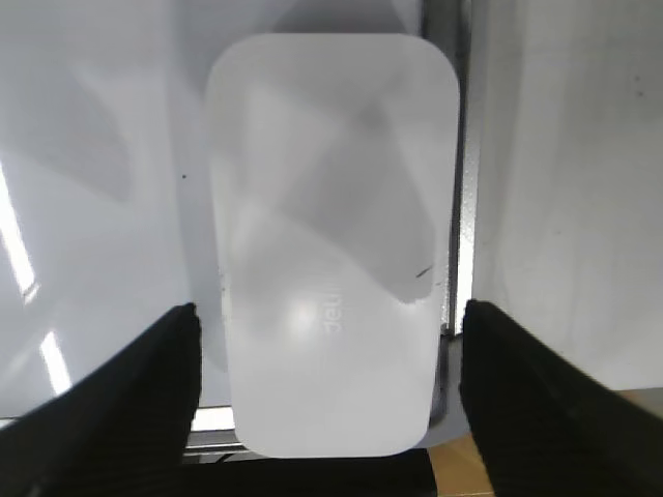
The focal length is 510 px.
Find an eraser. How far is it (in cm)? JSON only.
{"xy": [332, 243], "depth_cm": 14.5}
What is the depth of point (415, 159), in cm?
13.8
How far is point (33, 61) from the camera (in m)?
0.154
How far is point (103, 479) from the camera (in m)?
0.072
